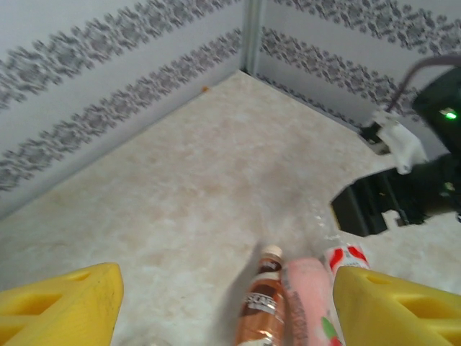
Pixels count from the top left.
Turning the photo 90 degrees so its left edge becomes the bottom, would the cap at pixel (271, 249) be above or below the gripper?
Above
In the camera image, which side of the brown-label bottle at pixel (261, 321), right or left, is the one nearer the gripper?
Left
